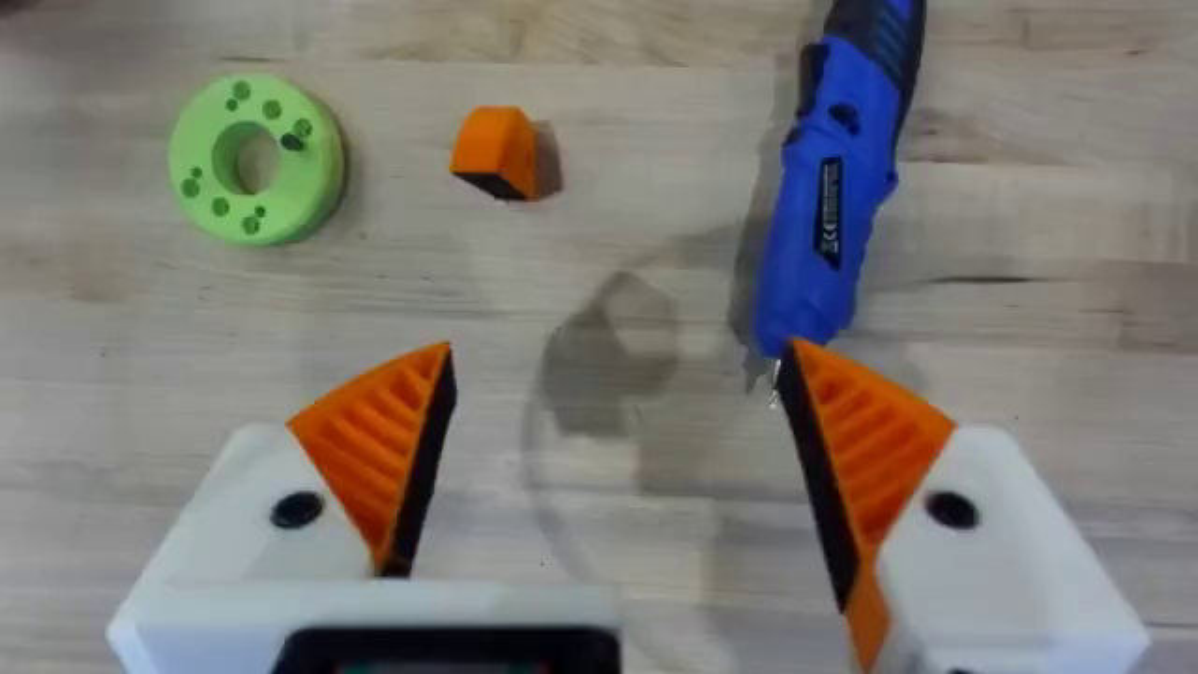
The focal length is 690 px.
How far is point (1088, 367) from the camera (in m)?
0.343
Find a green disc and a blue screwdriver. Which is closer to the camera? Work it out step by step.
Green disc: at (251, 103), depth ≈ 35.1 cm
Blue screwdriver: at (858, 66), depth ≈ 31.0 cm
Compare the depths: 31.0 < 35.1
Closer: blue screwdriver
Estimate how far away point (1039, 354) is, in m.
0.345
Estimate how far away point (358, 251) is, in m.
0.372
